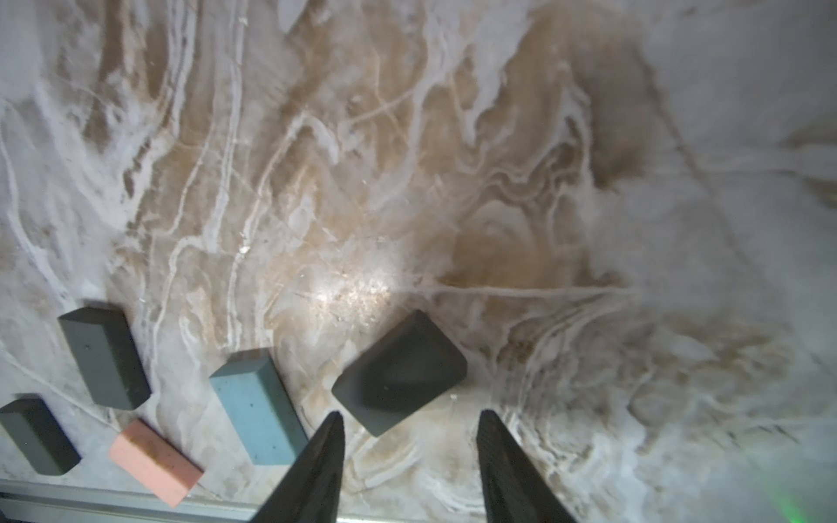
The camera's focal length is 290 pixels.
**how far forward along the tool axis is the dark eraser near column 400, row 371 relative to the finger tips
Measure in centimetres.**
Something like 1.0 cm.

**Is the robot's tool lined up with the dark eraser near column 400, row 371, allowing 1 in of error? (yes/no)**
Yes

